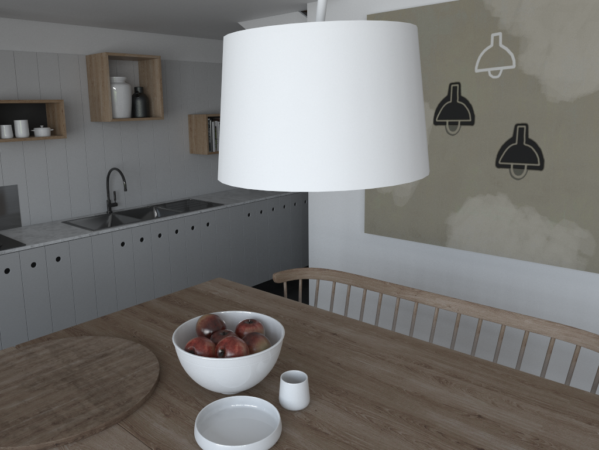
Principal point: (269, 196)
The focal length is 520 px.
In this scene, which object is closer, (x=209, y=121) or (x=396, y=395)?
(x=396, y=395)

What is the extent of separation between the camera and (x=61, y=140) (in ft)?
12.3

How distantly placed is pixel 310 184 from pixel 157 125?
362cm

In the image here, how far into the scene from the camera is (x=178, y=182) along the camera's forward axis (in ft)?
15.0

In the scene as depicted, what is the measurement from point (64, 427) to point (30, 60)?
2.95 metres

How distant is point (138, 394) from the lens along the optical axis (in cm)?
141

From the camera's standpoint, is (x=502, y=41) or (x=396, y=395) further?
(x=502, y=41)

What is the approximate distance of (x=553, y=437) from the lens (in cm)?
122

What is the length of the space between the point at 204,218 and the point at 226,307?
2.05m

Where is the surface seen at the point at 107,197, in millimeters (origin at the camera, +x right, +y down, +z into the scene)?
(-1255, -1, 4011)

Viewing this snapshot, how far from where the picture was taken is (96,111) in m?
3.82

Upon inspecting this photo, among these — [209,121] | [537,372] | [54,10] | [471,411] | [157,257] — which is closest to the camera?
[471,411]

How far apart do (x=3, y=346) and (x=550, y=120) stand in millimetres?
3149

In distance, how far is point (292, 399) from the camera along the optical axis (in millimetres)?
1342

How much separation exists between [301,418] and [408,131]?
798 millimetres

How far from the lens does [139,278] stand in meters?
3.69

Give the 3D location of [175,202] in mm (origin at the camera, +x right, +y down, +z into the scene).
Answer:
(-803, 44, 4419)

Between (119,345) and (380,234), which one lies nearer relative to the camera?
(119,345)

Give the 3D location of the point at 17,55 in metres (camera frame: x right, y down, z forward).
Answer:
(-1.70, -0.95, 3.47)

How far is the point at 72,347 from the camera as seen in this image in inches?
67.1

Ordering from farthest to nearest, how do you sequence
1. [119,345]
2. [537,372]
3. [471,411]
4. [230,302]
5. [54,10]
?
[54,10] → [537,372] → [230,302] → [119,345] → [471,411]

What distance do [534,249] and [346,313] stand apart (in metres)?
0.94

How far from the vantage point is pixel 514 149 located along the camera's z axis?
2391 millimetres
